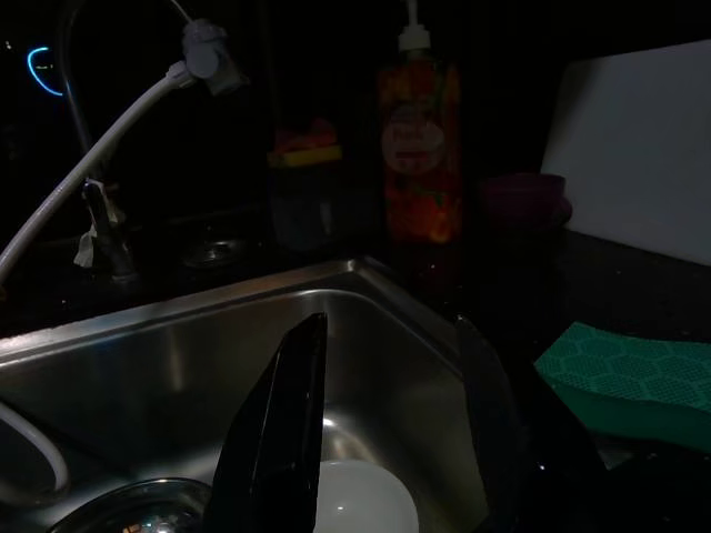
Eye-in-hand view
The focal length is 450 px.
Query: Answer this for the image: pixel (401, 44) closer to the camera than pixel (616, 339)? Yes or no?
Result: No.
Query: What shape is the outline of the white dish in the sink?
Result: Round
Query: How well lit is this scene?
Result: Very dim, mostly in shadow
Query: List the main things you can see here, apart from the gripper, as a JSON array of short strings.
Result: ["sink", "faucet", "hose", "pump bottle", "white bowl or dish", "metal bowl or lid", "green textured item", "purple bowl", "white board", "container with a yellow and red top"]
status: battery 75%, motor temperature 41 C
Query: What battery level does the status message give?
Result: The battery level is 75%.
